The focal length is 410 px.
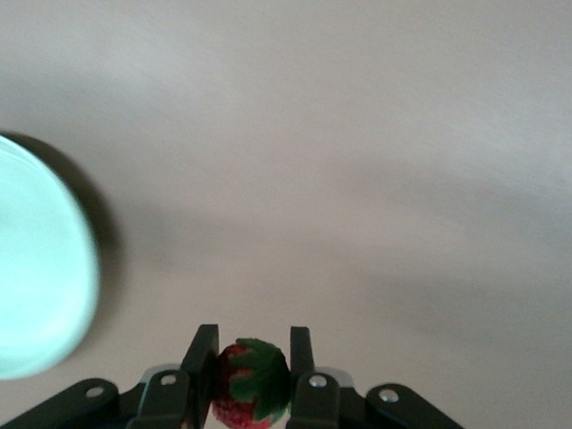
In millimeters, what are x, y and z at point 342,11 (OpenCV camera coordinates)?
(37, -133, 264)

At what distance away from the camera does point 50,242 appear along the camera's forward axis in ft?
1.003

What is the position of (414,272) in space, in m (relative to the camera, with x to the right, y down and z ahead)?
(0.093, 0.042, 0.296)

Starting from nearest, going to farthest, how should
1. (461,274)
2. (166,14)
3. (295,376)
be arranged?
(295,376) < (166,14) < (461,274)

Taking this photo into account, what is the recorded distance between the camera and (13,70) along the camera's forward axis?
28.8cm

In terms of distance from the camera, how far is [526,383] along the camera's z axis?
30.7 centimetres

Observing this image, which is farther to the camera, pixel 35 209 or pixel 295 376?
pixel 35 209

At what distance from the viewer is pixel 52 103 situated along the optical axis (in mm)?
291

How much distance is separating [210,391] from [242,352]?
1.7cm

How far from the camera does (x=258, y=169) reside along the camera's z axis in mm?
290

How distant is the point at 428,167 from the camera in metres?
0.280

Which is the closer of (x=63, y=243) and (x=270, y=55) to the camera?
(x=270, y=55)

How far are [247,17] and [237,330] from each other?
0.227 metres

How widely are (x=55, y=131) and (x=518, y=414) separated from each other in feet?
1.342

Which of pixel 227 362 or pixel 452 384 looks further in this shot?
pixel 452 384

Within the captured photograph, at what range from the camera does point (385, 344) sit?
1.016ft

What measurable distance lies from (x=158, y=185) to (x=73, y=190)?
0.220 ft

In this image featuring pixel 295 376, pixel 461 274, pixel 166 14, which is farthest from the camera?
pixel 461 274

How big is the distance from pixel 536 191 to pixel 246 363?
0.240 m

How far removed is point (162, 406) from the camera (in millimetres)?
102

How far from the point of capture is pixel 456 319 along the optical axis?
301mm

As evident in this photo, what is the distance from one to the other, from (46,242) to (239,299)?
15.3 cm

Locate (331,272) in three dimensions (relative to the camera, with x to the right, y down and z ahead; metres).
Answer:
(0.034, 0.043, 0.301)
